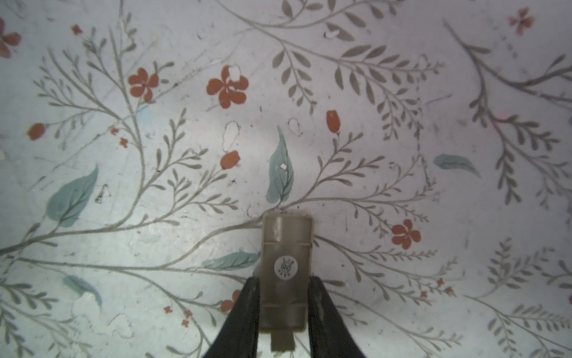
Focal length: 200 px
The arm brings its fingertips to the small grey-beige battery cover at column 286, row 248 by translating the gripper 0.002 metres right, 0.016 metres up and 0.007 metres forward.
